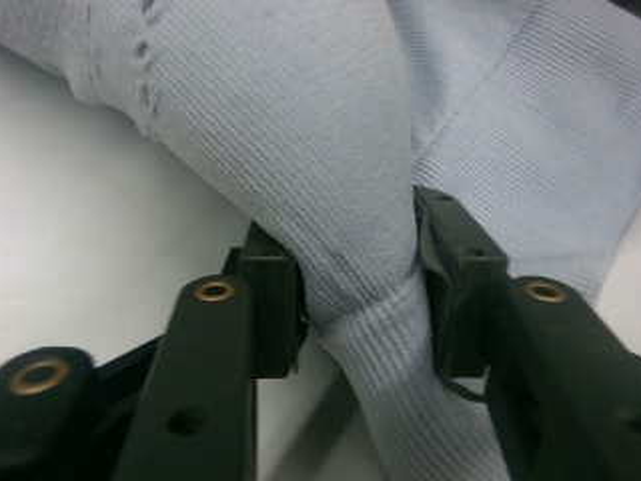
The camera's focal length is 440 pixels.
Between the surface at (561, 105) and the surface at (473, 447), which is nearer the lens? the surface at (473, 447)
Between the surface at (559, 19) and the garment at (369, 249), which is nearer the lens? the garment at (369, 249)
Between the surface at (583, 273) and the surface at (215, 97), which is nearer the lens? the surface at (215, 97)
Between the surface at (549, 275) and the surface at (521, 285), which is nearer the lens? the surface at (521, 285)
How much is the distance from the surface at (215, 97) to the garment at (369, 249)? approximately 0.040 meters
